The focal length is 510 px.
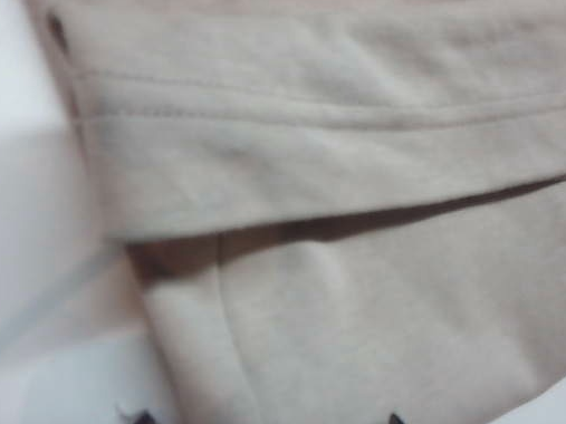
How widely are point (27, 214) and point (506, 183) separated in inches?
4.63

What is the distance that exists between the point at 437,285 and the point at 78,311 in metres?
0.084

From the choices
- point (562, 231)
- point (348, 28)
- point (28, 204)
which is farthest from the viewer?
point (562, 231)

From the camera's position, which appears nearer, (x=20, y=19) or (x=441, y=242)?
(x=20, y=19)

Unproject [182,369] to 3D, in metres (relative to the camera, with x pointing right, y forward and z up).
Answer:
(-0.020, 0.100, -0.031)

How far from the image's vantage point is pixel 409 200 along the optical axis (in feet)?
0.413

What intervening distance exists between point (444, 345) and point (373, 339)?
0.068 feet

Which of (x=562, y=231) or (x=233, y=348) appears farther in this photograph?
(x=562, y=231)

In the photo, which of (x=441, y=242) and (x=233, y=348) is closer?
(x=233, y=348)

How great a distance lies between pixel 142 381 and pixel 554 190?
124 millimetres

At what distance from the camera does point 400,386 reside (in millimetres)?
118

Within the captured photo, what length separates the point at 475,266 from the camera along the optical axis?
0.133 meters

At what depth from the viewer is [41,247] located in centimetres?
9.9

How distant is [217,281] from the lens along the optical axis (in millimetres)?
108

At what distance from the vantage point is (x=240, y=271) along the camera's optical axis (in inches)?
4.35

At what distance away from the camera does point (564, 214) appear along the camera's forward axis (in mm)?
146

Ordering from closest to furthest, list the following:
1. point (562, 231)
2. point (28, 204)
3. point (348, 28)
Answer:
point (28, 204), point (348, 28), point (562, 231)

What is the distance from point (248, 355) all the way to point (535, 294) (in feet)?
0.278

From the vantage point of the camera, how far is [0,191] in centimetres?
9.9

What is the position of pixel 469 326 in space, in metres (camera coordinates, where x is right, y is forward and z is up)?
(0.049, 0.129, -0.030)

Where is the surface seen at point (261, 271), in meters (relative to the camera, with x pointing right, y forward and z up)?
(-0.005, 0.112, -0.013)

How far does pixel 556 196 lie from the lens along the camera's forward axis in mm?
146

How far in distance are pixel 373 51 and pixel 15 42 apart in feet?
0.254
